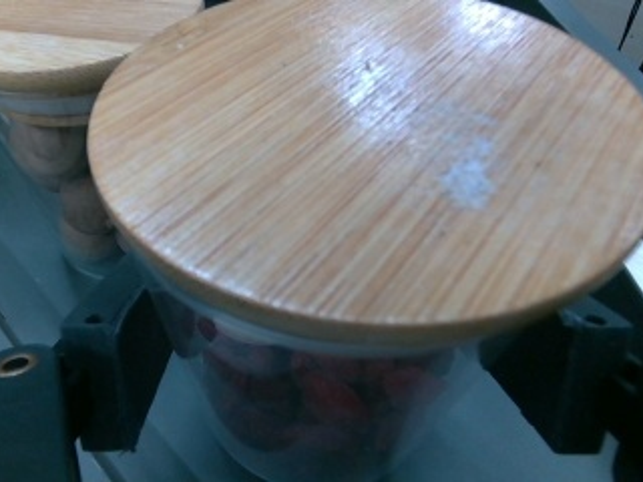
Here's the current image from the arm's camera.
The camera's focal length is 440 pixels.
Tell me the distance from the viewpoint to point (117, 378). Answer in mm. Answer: 66 mm
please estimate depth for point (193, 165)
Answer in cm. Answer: 5.1 cm
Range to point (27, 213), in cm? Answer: 16.2 cm
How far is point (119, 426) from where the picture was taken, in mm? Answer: 67 mm
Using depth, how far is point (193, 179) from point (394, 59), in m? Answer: 0.035 m
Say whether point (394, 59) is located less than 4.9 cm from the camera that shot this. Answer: no
